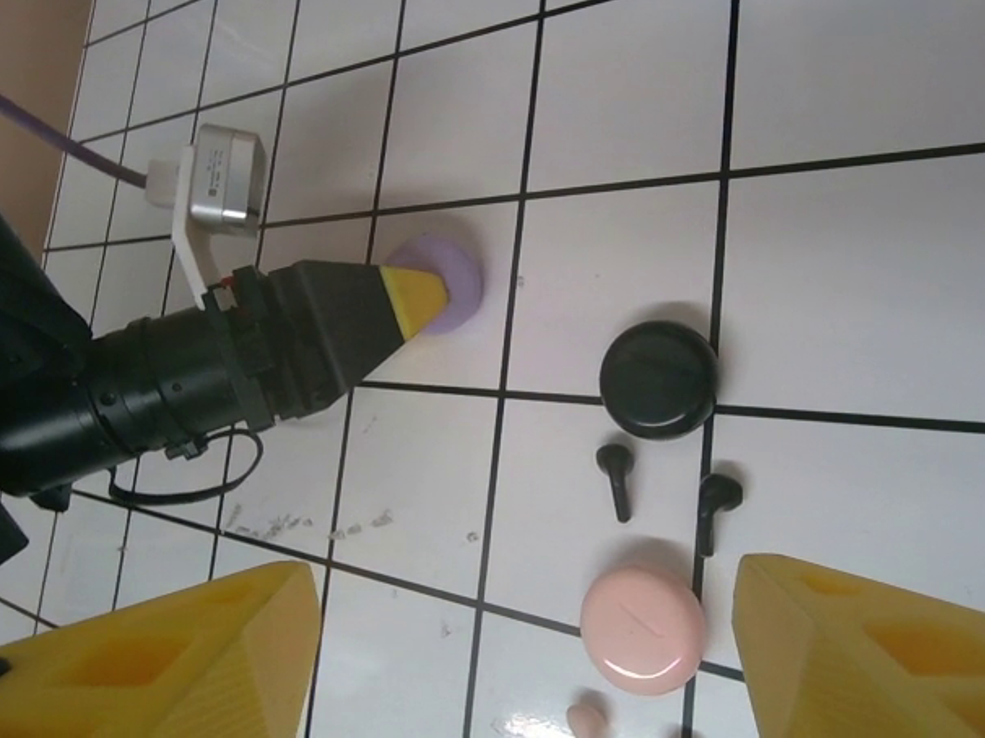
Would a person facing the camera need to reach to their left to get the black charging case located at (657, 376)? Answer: Yes.
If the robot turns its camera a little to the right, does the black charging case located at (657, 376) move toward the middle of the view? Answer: Yes.
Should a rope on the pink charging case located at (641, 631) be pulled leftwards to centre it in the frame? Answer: Yes.
